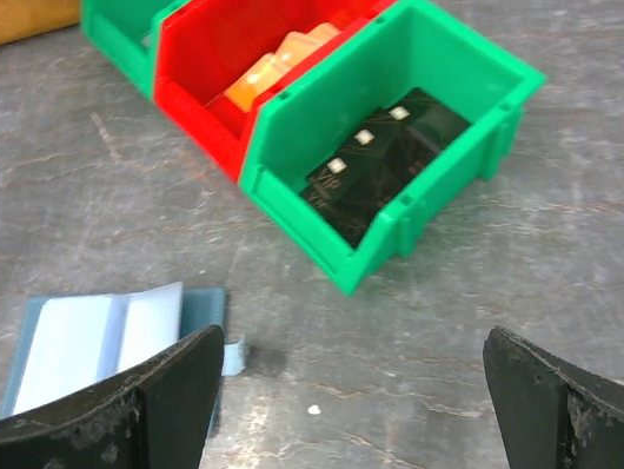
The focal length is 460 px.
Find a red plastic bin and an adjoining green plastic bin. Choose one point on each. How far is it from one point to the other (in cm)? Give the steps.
Red plastic bin: at (214, 39), depth ≈ 37.0 cm
Adjoining green plastic bin: at (416, 45), depth ≈ 34.6 cm
Gap in the image plane ≈ 16.1 cm
Depth gap = 37.0 - 34.6 = 2.4 cm
Distance = √(gap in the image plane² + depth gap²) = √(16.1² + 2.4²) = 16.3 cm
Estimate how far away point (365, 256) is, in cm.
28.0
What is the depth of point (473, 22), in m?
0.41
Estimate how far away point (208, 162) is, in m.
0.39
